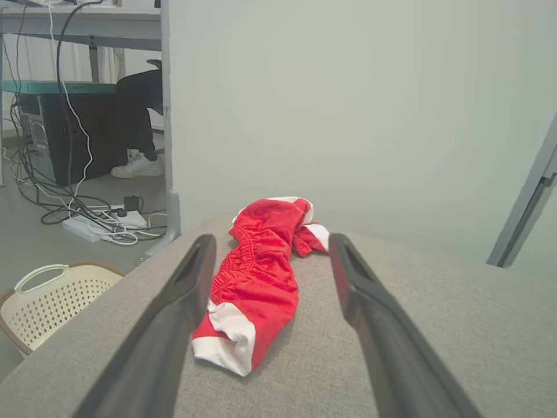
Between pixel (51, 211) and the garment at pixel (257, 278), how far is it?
1.437 metres
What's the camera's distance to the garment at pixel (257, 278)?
0.317 metres
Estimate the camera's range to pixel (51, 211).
1.312 metres
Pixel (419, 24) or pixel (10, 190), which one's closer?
pixel (419, 24)
